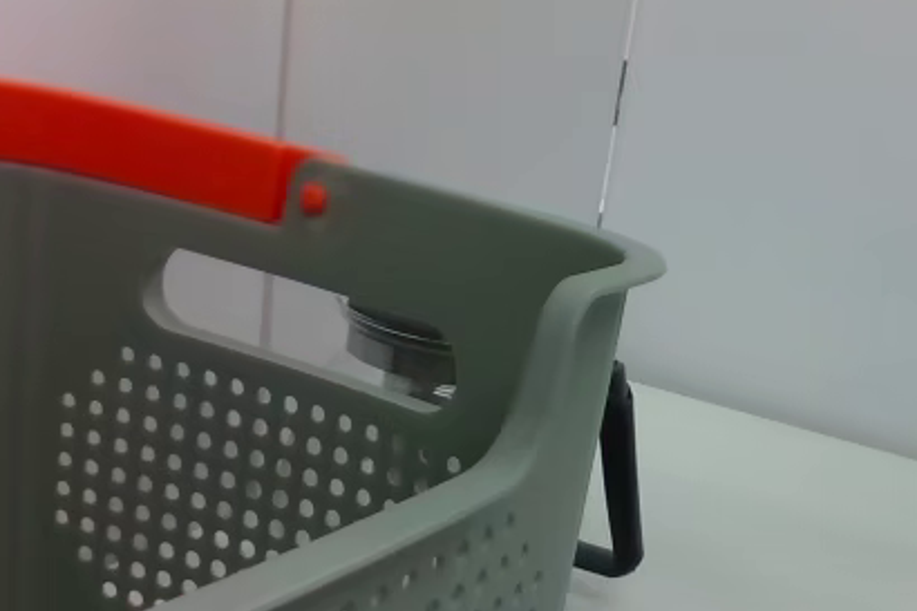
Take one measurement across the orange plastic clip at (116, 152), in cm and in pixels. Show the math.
Real span ≈ 2.4 cm
Edge pixels: (110, 182), (126, 103)
Span in the image = √((126 - 110)² + (182 - 103)²) = 81 px
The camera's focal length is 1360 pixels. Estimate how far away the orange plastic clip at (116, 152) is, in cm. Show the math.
Distance = focal length · real span / span in the image = 1360 · 2.4 / 81 = 40.3 cm
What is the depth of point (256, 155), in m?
0.398
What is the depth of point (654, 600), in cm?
61.1
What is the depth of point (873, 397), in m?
0.915
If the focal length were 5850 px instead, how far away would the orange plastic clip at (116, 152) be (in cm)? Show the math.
Distance = focal length · real span / span in the image = 5850 · 2.4 / 81 = 173.3 cm
